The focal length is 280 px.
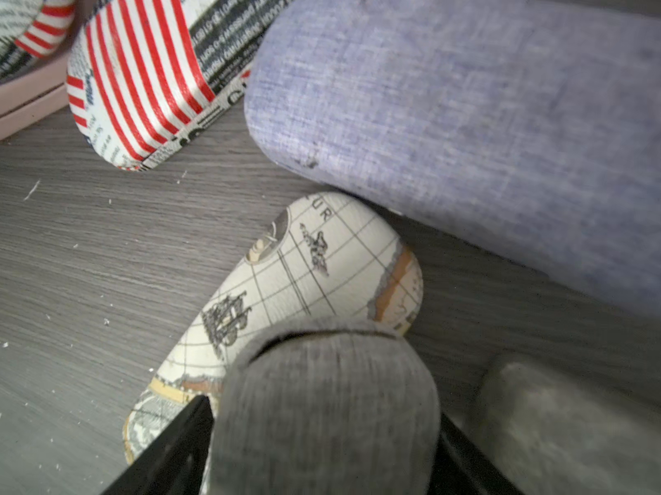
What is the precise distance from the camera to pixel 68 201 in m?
0.175

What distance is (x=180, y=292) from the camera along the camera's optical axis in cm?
14.8

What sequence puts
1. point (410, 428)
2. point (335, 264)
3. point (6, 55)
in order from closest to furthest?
point (410, 428) < point (335, 264) < point (6, 55)

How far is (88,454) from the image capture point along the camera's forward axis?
6.82 inches

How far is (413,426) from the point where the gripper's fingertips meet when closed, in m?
0.040

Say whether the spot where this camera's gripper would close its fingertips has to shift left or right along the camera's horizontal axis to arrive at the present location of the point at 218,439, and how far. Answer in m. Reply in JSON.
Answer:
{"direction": "left", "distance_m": 0.022}

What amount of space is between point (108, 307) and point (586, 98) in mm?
230

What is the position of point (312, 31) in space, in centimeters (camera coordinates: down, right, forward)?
(-6.3, -0.6, 8.6)

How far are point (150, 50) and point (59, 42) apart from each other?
2.05 inches

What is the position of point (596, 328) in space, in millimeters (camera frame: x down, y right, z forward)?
(25, 88, 97)

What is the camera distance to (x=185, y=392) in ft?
0.325

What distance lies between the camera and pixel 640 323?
0.094 metres

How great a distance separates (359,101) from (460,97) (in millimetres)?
26

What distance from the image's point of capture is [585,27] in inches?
2.73

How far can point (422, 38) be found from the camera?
0.077 metres

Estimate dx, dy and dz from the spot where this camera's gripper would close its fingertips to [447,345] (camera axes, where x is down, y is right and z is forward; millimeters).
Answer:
(-16, 50, 15)

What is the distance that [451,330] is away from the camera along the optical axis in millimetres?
110

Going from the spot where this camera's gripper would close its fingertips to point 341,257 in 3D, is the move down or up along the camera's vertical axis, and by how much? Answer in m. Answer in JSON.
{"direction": "up", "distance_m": 0.048}

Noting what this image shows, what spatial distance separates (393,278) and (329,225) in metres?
0.025

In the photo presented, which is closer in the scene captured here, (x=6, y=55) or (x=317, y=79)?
(x=317, y=79)

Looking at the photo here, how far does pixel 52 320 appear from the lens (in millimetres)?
182

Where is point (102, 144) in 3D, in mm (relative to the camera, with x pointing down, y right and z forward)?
(-45, -107, 124)

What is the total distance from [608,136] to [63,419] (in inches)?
11.98

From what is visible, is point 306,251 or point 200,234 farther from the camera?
point 200,234

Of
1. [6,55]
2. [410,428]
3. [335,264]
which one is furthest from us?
[6,55]

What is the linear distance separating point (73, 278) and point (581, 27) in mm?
262
